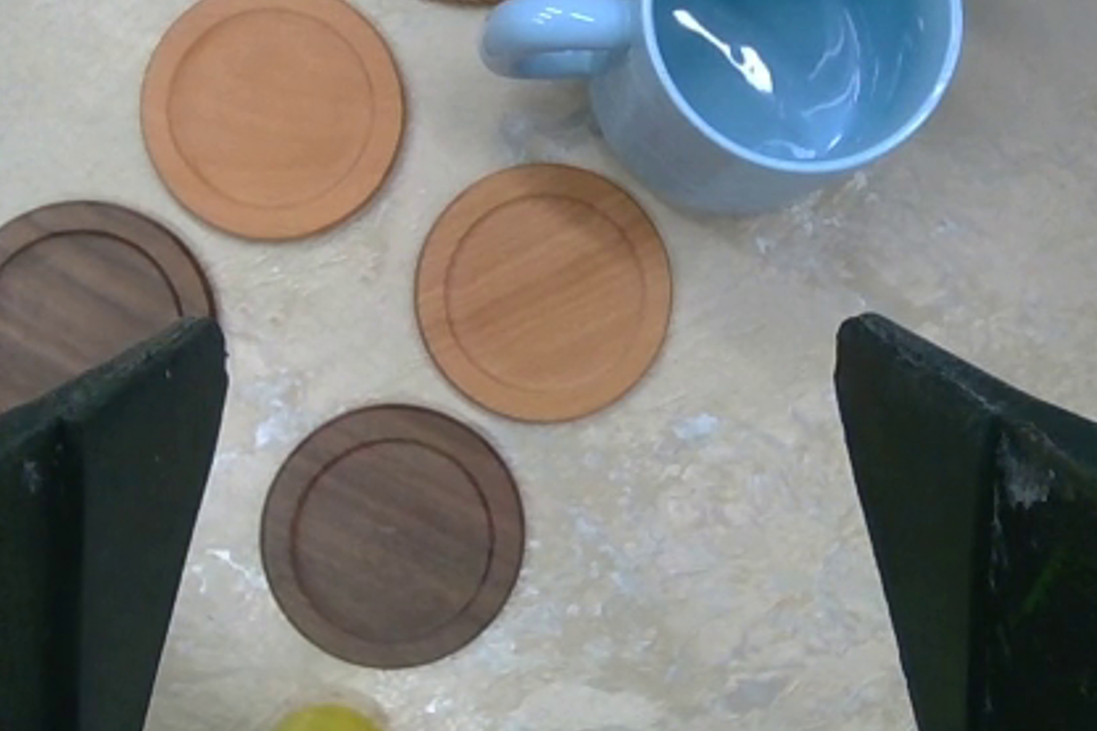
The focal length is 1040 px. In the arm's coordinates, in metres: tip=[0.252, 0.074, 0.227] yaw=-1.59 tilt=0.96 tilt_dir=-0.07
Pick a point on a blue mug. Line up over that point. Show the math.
Blue mug: pixel (773, 46)
Going straight down, the gripper lands at: (488, 312)
Offset right in the picture ≈ 0.101 m
Offset up in the picture ≈ 0.094 m
Picture right, in the arm's axes = (cos(yaw), sin(yaw)) = (cos(-1.59), sin(-1.59)) = (-0.019, -1.000)
Picture up, in the arm's axes = (-sin(yaw), cos(yaw)) = (1.000, -0.019)
Move = offset right × picture right + offset up × picture up = 0.101 × (-0.019, -1.000) + 0.094 × (1.000, -0.019) = (0.092, -0.103) m
New position = tip + move = (0.252, 0.074) + (0.092, -0.103) = (0.344, -0.029) m
Length of the move = √(0.092² + (-0.103)²) = 0.138 m
Lined up already (within 0.02 m)? 0.138 ≥ 0.02, so no
